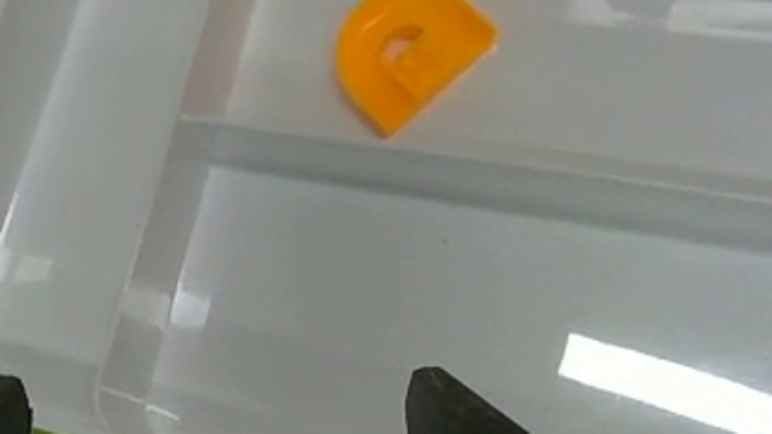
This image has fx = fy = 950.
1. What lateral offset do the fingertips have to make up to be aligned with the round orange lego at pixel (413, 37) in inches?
Right: 2.4 inches.
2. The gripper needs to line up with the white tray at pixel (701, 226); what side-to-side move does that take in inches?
Right: 5.4 inches.
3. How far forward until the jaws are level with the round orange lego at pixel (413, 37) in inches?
About 7.0 inches.
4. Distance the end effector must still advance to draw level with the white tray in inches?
About 4.1 inches.
